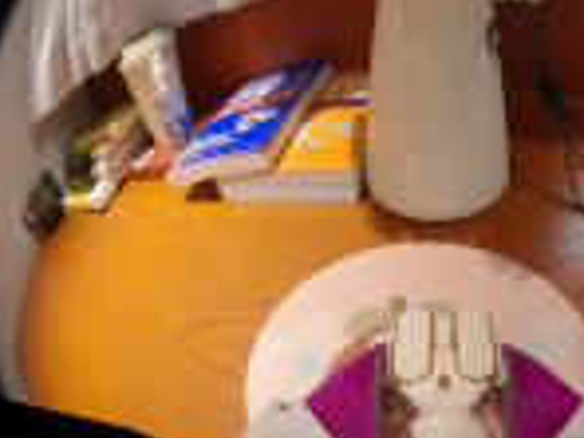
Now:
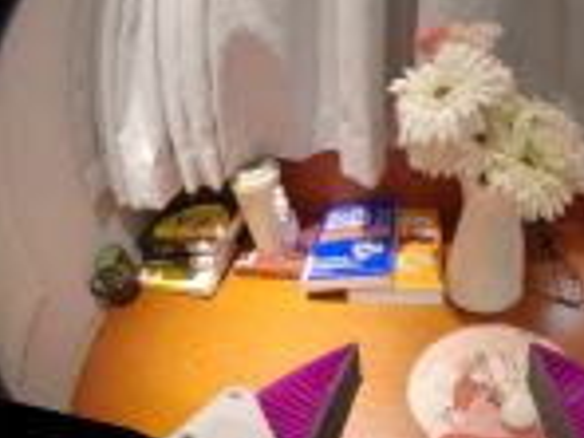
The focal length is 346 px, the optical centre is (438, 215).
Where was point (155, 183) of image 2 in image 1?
[49, 83]
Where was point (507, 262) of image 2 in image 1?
[464, 114]
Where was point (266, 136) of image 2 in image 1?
[157, 0]
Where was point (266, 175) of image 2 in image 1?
[149, 43]
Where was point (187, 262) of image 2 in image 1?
[90, 173]
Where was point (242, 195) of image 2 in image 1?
[127, 75]
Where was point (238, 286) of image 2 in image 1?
[130, 193]
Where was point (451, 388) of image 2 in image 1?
[324, 367]
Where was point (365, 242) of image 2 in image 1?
[257, 111]
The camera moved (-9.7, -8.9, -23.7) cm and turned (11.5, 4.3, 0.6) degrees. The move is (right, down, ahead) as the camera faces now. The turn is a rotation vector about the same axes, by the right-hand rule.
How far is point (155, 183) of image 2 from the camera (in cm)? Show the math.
Same point in image 1: (49, 83)
Lens distortion: too large to triangulate
Estimated depth ≈ 37.5 cm
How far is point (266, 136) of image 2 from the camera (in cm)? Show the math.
Same point in image 1: (157, 0)
Lens distortion: too large to triangulate
Estimated depth ≈ 50.0 cm
